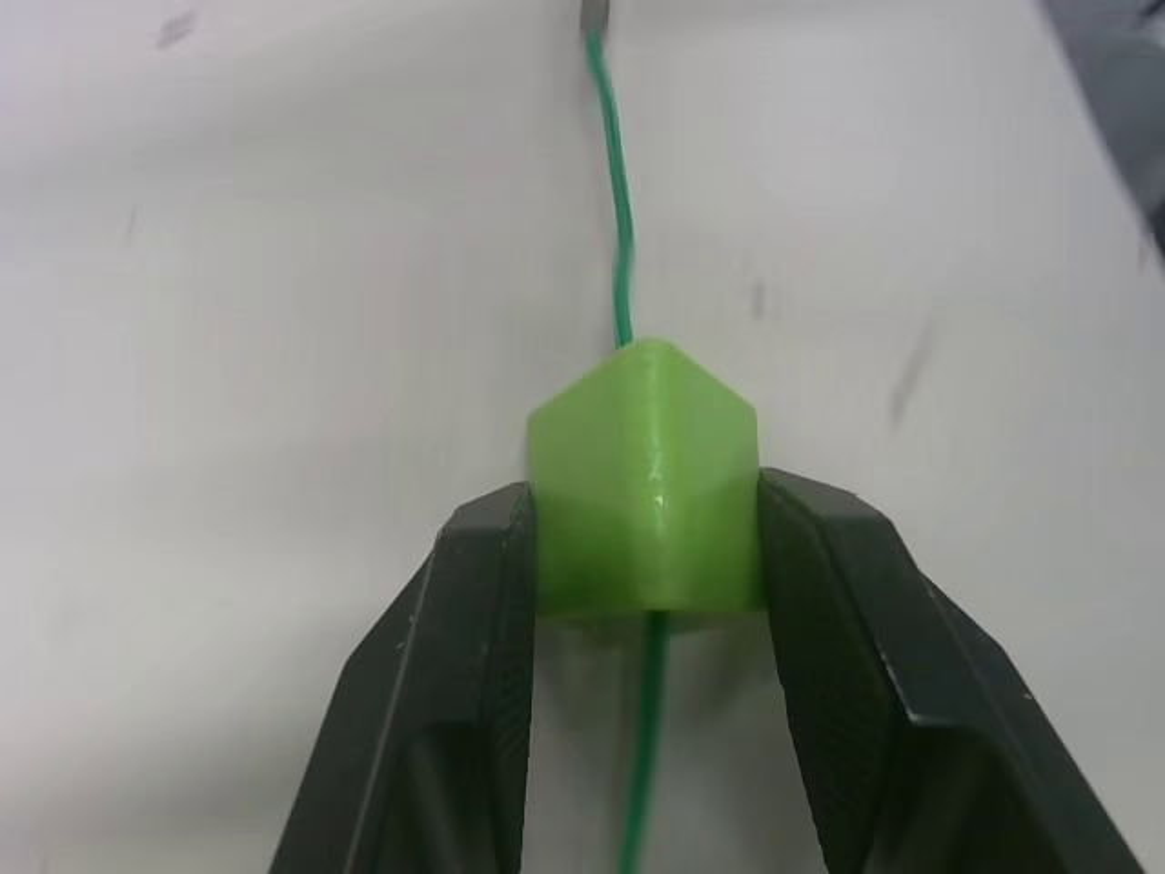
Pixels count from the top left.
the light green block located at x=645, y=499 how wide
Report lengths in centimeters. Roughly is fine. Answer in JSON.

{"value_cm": 3}

